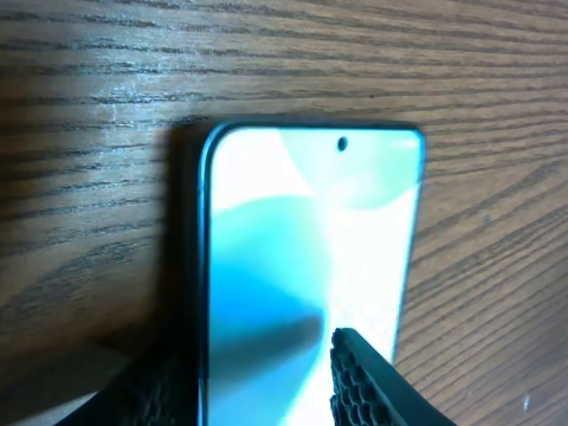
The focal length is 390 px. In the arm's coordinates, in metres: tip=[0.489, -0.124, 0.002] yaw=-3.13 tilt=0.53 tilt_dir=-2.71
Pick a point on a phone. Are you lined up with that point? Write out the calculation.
Phone: pixel (307, 189)
Spot straight below the gripper: (244, 349)
Gap right in the image ≈ 0.016 m
Gap up in the image ≈ 0.039 m
Image right, in the arm's axes = (cos(yaw), sin(yaw)) = (cos(-3.13), sin(-3.13)) = (-1.000, -0.012)
Image up, in the arm's axes = (-sin(yaw), cos(yaw)) = (0.012, -1.000)
Move = gap right × image right + gap up × image up = 0.016 × (-1.000, -0.012) + 0.039 × (0.012, -1.000) = (-0.016, -0.039) m
Target = tip + move = (0.489, -0.124) + (-0.016, -0.039) = (0.473, -0.163) m
Length of the move = √((-0.016)² + (-0.039)²) = 0.042 m
Lined up (within 0.02 m)? 0.042 ≥ 0.02, so no
